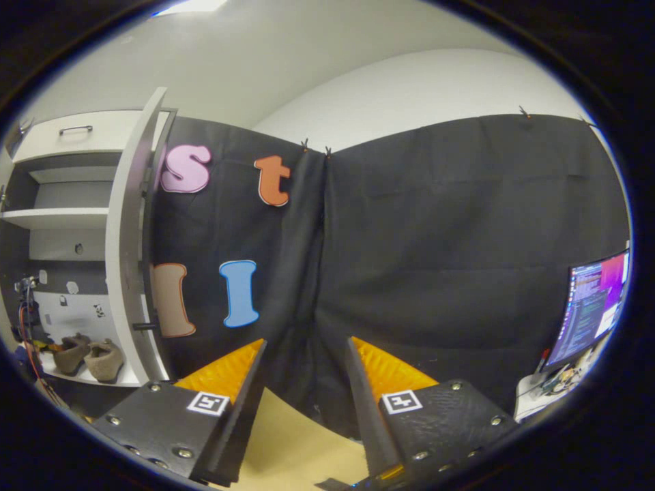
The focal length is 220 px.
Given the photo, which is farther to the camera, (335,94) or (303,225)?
(335,94)

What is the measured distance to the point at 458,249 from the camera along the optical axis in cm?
67.3

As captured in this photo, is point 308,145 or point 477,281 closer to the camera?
point 477,281

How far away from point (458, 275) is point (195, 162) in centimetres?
106.3

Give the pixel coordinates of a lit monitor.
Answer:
(593, 307)

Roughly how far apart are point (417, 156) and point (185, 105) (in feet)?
8.786

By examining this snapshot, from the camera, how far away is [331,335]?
3.141ft

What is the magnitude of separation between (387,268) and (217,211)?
694 millimetres

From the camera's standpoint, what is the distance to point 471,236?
0.649 m

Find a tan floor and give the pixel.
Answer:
(286, 450)

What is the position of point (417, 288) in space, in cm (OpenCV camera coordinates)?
(33.0, 17.6, 74.3)

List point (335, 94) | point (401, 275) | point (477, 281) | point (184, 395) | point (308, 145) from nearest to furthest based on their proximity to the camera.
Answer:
point (184, 395) < point (477, 281) < point (401, 275) < point (308, 145) < point (335, 94)

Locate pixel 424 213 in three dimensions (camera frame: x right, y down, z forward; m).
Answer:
(0.369, -0.136, 0.774)

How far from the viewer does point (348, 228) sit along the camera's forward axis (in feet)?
3.244

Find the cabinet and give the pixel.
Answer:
(67, 225)

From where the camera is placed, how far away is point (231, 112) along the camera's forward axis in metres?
2.180

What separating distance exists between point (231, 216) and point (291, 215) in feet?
0.944

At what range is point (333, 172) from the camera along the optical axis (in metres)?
1.114

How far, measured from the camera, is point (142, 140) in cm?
16.3

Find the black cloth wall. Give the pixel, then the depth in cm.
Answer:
(449, 259), 68.8 cm

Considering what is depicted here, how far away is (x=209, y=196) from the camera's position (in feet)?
2.367
